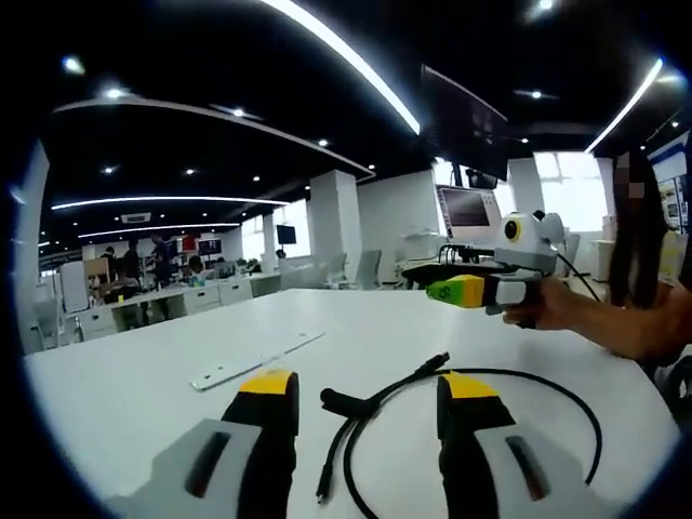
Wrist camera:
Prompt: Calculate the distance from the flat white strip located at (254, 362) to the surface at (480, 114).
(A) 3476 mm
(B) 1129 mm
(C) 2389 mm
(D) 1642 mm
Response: (B) 1129 mm

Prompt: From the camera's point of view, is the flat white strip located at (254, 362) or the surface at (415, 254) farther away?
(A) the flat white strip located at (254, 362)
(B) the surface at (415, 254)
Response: (B) the surface at (415, 254)

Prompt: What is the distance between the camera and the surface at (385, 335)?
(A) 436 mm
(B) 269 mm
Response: (A) 436 mm

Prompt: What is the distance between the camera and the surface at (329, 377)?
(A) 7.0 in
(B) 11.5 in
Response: (B) 11.5 in

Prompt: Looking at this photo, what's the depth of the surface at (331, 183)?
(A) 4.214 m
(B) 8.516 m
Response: (A) 4.214 m

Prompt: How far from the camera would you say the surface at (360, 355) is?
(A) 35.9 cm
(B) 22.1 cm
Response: (A) 35.9 cm

